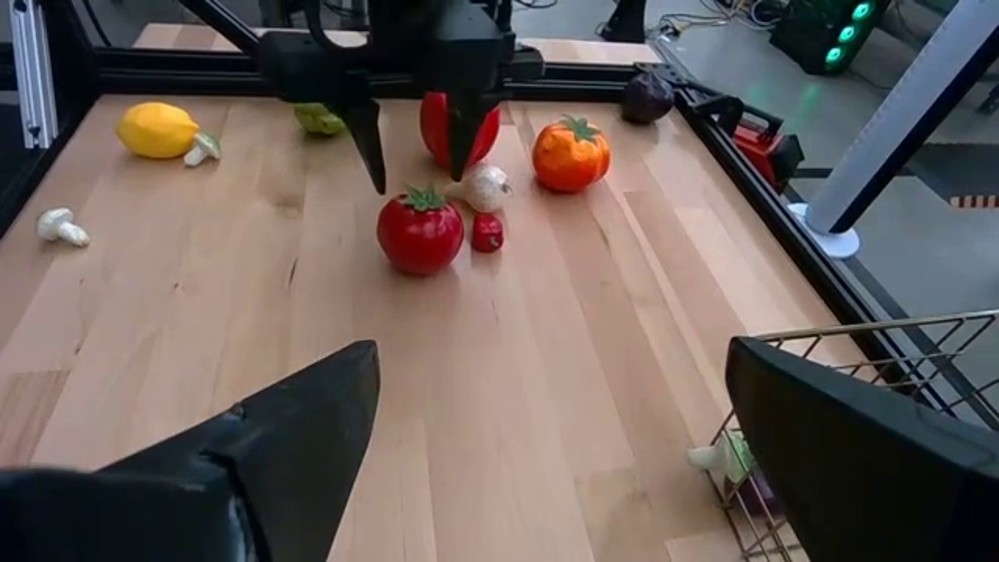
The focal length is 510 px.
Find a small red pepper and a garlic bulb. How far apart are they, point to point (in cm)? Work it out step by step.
Small red pepper: at (487, 227), depth ≈ 46.3 cm
Garlic bulb: at (484, 189), depth ≈ 48.4 cm
Gap in the image plane ≈ 3.8 cm
Depth gap = 48.4 − 46.3 = 2.1 cm
Straight-line distance = √(gap in the image plane² + depth gap²) = √(3.8² + 2.1²) = 4.3 cm
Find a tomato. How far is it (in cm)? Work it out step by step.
Location: (422, 227)
Opposite edges: (396, 197), (445, 268)
Size in the image = √((445 − 396)² + (268 − 197)²) = 86 px
Actual size ≈ 6.9 cm
Distance from the camera = focal length × actual size / size in the image = 510 × 6.9 / 86 = 40.9 cm
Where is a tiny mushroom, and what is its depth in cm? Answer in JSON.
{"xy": [53, 227], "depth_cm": 41.5}
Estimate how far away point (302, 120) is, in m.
0.544
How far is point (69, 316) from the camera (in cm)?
37.9
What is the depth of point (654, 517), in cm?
33.1
